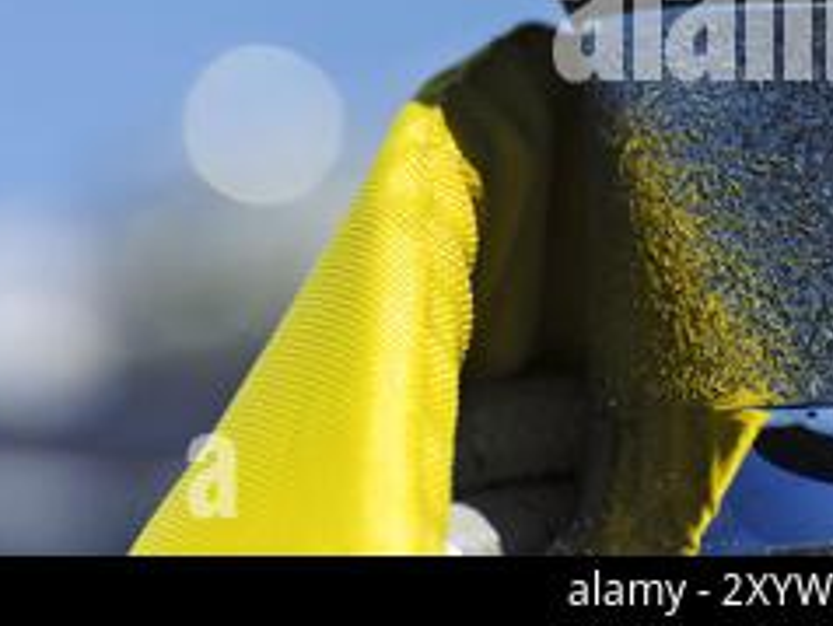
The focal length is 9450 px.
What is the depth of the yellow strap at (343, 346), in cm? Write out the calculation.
Edge pixels: (439, 110), (163, 554)
True size ≈ 8.0 cm
Size in pixels = √((439 − 163)² + (554 − 110)²) = 523 px
Distance from the camera = focal length × true size / size in pixels = 9450 × 8.0 / 523 = 144.6 cm
